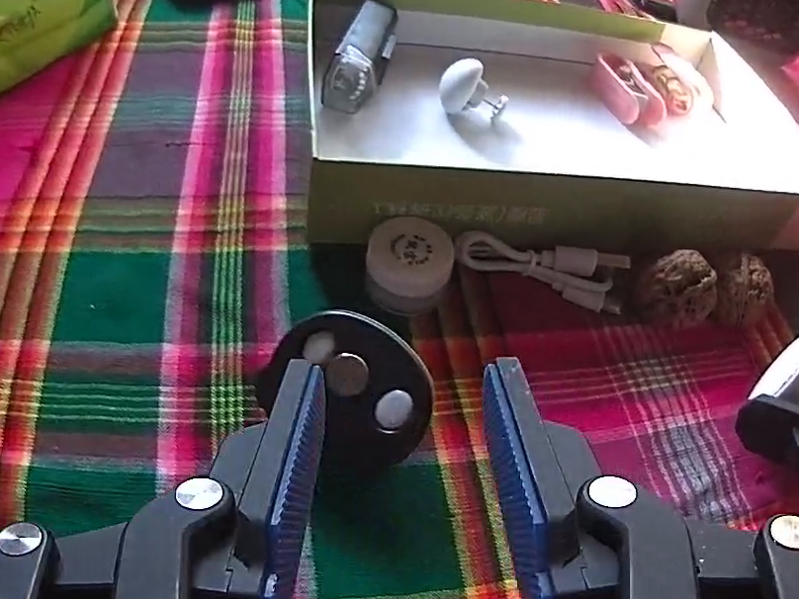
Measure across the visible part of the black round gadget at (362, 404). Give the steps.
True span ≈ 4.2 cm
Endpoints: (291, 329), (409, 453)
Span in pixels = √((409 - 291)² + (453 - 329)²) = 171 px
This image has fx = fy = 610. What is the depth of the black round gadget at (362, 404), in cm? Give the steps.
Depth = focal length × true span / span in pixels = 610 × 4.2 / 171 = 15.0 cm
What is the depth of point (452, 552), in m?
0.141
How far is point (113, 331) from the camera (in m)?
0.169
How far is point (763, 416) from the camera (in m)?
0.152
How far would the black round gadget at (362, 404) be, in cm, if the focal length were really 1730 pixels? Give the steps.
Depth = focal length × true span / span in pixels = 1730 × 4.2 / 171 = 42.5 cm
